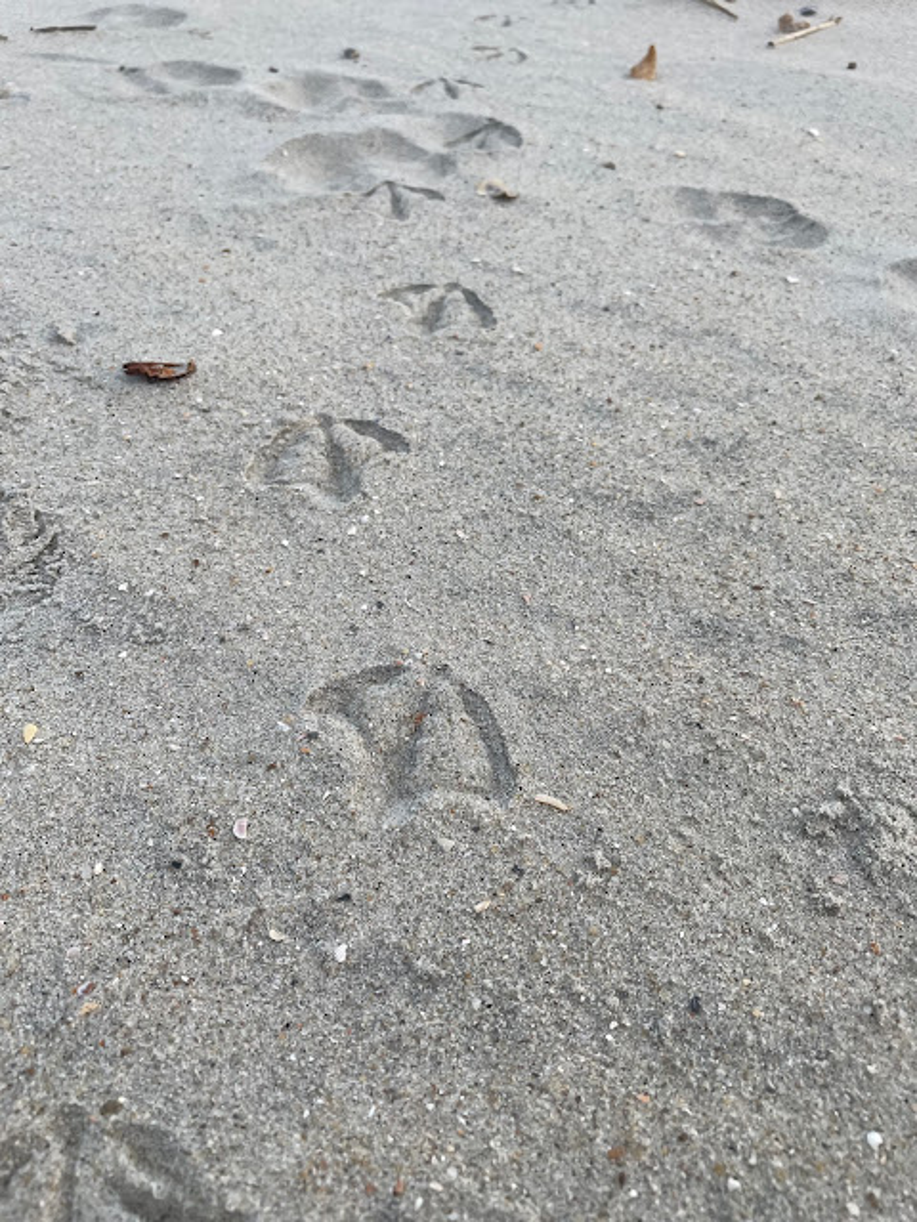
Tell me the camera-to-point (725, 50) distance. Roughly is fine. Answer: ~1.40m.
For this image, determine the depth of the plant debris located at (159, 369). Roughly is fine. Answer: ~0.96m.
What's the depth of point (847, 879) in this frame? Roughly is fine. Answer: ~0.73m.
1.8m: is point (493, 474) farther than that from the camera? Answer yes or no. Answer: No.
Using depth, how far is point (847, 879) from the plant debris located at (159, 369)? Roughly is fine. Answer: ~0.50m.
